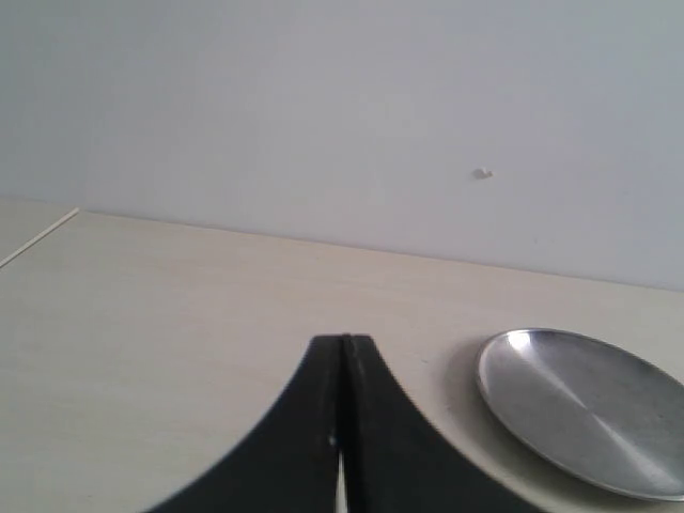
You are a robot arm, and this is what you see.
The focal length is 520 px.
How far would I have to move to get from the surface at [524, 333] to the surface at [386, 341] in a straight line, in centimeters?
13.7 centimeters
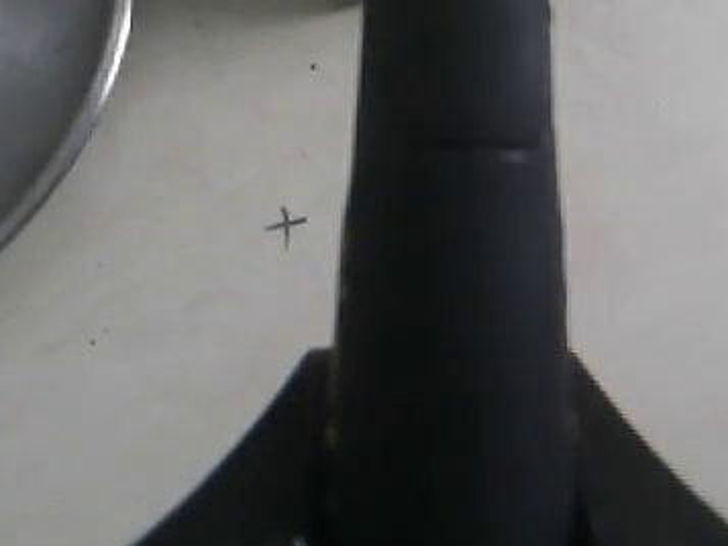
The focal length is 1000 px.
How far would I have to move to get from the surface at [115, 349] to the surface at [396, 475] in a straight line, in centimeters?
17.4 centimeters
